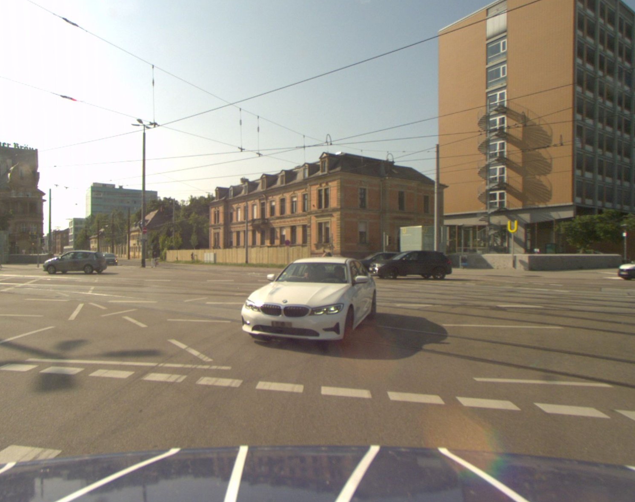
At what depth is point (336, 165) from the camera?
1918 inches

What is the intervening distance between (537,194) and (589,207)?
25.2ft

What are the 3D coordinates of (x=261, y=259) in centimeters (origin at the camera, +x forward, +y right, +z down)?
(5190, -795, 120)

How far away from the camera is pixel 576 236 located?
53.6m

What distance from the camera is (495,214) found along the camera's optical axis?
6315 cm

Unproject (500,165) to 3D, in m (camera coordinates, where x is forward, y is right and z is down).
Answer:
(62.33, 25.36, -12.36)

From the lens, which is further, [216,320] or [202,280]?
[202,280]

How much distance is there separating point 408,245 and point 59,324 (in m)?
38.3

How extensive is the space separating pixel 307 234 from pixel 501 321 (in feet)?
141

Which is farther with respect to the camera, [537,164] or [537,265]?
[537,164]

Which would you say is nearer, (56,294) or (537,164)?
(56,294)

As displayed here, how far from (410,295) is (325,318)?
33.0 feet

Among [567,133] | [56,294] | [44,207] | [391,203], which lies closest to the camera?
[56,294]

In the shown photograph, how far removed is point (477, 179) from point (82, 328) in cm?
6485

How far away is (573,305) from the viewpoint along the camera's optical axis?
14.3 m

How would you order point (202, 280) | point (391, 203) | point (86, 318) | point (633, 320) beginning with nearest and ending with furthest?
point (86, 318) < point (633, 320) < point (202, 280) < point (391, 203)

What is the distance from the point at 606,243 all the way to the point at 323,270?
197 feet

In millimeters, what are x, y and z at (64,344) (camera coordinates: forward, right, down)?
(6242, -4582, 1696)

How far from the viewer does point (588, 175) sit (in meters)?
59.8

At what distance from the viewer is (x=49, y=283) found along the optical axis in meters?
18.0

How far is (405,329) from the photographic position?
940cm

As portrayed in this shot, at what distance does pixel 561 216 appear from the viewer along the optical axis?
188ft

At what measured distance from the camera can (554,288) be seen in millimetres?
20302
